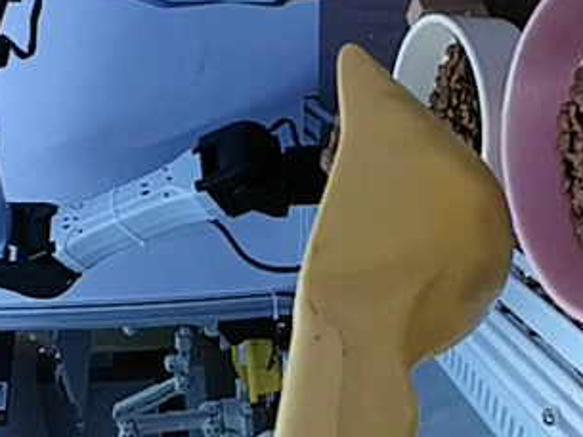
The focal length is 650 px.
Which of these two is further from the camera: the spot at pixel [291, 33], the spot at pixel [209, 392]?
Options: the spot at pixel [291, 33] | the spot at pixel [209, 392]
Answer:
the spot at pixel [209, 392]
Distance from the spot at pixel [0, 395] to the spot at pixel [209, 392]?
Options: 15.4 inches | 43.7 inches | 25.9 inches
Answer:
25.9 inches
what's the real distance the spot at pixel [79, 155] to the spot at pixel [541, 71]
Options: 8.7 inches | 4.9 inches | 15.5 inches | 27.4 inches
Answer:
27.4 inches
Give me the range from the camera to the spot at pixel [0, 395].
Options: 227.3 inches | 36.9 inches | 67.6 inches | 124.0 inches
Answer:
36.9 inches
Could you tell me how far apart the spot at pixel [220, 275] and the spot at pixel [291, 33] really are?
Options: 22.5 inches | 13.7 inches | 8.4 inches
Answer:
13.7 inches
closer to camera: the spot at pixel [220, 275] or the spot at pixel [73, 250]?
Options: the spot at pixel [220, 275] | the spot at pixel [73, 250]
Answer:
the spot at pixel [73, 250]
